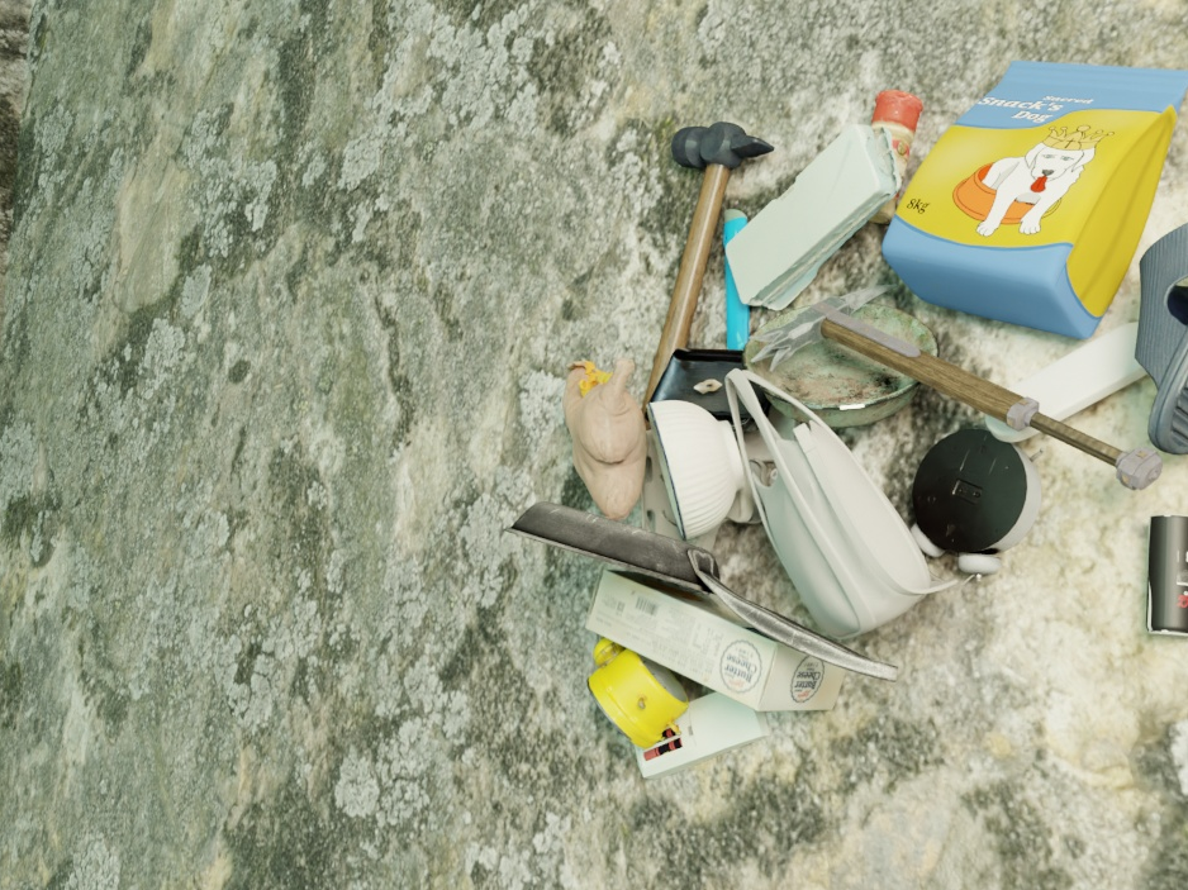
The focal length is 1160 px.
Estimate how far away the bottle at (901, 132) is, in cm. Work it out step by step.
Edge pixels: (901, 90), (874, 223)
Real span ≈ 11.7 cm
Apparent span = √((901 − 874)² + (223 − 90)²) = 136 px
Depth = focal length × real span ÷ apparent span = 1160 × 11.7 ÷ 136 = 99.8 cm
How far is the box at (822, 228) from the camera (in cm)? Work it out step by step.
Edge pixels: (737, 291), (890, 143)
Real span ≈ 18.3 cm
Apparent span = √((890 − 737)² + (291 − 143)²) = 213 px
Depth = focal length × real span ÷ apparent span = 1160 × 18.3 ÷ 213 = 99.7 cm
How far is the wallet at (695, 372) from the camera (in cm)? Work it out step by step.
Edge pixels: (650, 400), (772, 407)
Real span ≈ 11.0 cm
Apparent span = √((772 − 650)² + (407 − 400)²) = 122 px
Depth = focal length × real span ÷ apparent span = 1160 × 11.0 ÷ 122 = 104.6 cm
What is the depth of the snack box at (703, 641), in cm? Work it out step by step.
Edge pixels: (596, 588), (834, 706)
Real span ≈ 22.5 cm
Apparent span = √((834 − 596)² + (706 − 588)²) = 266 px
Depth = focal length × real span ÷ apparent span = 1160 × 22.5 ÷ 266 = 98.1 cm
